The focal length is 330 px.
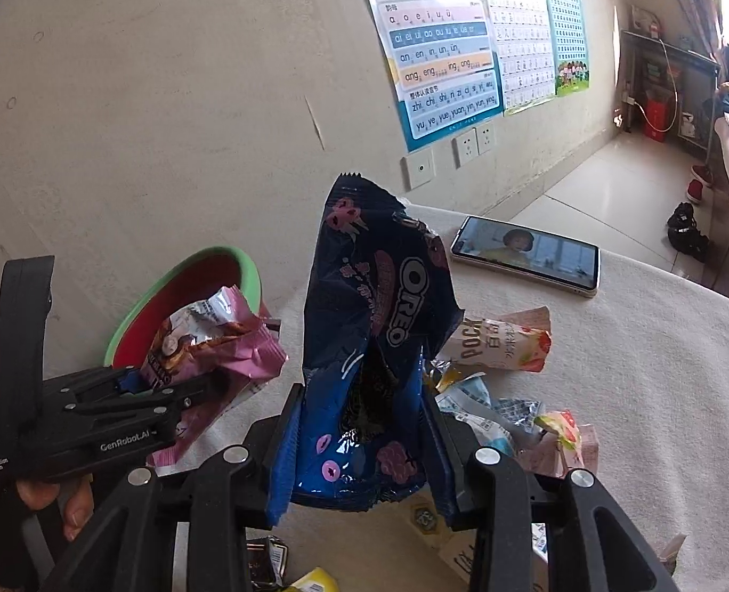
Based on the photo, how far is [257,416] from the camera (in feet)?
0.873

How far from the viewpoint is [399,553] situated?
6.49 inches

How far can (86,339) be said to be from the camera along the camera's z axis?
455 mm

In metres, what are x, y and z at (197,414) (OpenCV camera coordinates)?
(-0.110, 0.077, 0.185)

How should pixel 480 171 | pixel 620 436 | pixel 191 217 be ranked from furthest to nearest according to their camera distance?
pixel 480 171 → pixel 191 217 → pixel 620 436

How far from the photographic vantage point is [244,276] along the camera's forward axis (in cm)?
35.2

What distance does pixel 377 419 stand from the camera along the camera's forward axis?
0.107 m

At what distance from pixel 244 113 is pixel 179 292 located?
31.4cm

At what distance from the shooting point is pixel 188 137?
16.81 inches

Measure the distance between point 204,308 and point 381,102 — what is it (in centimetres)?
58.4

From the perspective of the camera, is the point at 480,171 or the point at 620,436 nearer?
the point at 620,436

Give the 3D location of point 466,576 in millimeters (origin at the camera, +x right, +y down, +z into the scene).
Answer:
(58, 153, 124)

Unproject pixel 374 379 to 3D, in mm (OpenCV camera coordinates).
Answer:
(4, 29, 113)

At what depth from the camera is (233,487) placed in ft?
0.201

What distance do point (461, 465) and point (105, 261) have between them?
60.0 cm

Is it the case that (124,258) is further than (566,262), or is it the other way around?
(124,258)

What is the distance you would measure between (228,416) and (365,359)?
0.730ft

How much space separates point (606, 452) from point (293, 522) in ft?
0.777

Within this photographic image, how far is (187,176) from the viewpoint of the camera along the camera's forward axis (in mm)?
460

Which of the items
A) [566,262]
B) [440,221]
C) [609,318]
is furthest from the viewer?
[440,221]

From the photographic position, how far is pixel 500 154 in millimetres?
883

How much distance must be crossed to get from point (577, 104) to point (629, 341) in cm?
138.5
